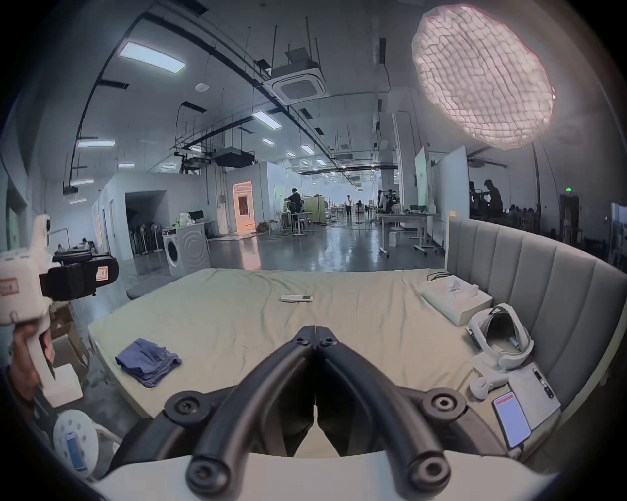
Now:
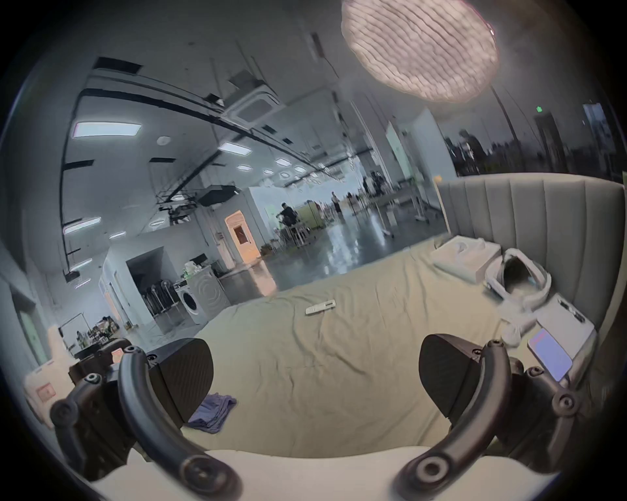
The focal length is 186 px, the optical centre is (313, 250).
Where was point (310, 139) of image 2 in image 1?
[341, 137]
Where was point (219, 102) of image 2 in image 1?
[268, 70]
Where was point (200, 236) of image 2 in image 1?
[204, 193]
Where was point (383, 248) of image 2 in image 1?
[375, 264]
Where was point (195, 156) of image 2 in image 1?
[226, 114]
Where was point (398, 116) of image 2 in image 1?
[433, 144]
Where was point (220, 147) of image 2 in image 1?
[254, 113]
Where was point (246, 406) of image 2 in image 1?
[189, 370]
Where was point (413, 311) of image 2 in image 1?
[388, 331]
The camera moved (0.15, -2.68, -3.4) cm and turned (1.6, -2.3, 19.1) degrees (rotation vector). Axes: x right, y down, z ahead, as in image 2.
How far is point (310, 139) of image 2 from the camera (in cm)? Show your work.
Same point in image 1: (341, 137)
Lens distortion: too large to triangulate
Depth ≈ 698.9 cm
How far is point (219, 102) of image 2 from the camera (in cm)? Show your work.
Same point in image 1: (268, 70)
Lens distortion: too large to triangulate
Depth ≈ 379.7 cm
